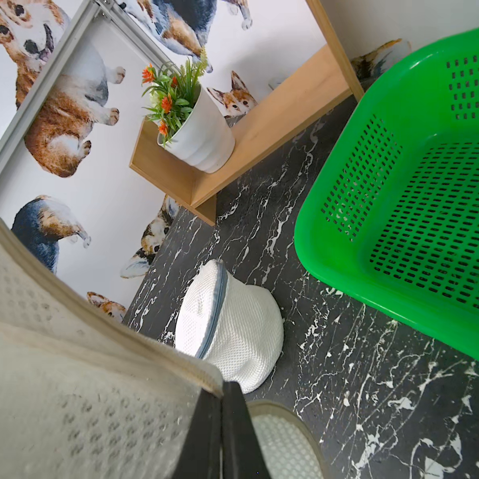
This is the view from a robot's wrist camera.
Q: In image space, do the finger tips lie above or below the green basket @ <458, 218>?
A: below
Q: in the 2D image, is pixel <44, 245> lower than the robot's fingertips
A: no
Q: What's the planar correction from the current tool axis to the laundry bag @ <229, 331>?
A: right 0.7 cm, down 14.8 cm
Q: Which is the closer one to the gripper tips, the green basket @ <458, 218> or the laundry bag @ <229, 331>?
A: the laundry bag
